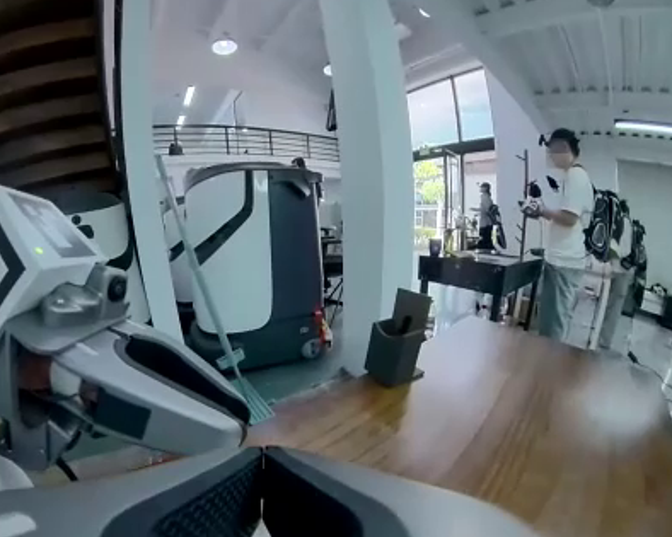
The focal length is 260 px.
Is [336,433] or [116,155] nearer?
[336,433]

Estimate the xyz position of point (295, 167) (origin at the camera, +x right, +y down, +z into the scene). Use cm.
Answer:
(-18.0, -49.9, 125.9)

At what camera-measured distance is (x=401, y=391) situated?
16.96 inches

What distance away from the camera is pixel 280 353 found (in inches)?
49.64

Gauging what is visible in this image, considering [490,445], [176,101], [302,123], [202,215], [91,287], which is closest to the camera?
[91,287]

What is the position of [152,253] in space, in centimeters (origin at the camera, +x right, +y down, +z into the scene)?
(-57.0, -7.2, 68.9)

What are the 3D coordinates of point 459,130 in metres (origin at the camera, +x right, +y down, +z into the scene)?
(2.788, -3.044, 5.554)

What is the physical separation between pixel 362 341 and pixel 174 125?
661.1 cm

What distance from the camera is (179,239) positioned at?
5.437ft

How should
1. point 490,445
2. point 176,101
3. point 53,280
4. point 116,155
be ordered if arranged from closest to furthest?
1. point 53,280
2. point 490,445
3. point 116,155
4. point 176,101

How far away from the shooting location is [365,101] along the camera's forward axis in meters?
0.983

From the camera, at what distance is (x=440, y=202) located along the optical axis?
600.2 cm

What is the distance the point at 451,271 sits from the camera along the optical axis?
1.397 metres

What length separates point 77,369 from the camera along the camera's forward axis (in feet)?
0.229

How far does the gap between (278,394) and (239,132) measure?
21.666 feet

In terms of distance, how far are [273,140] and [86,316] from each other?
23.848 ft

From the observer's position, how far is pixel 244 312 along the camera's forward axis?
1154 mm

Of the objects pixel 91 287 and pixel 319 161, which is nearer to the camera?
pixel 91 287

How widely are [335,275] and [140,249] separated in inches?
55.04

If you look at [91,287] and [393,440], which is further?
[393,440]

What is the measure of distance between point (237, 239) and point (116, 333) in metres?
1.069

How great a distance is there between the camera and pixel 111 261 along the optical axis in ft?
3.442

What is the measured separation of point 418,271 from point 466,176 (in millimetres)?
5331
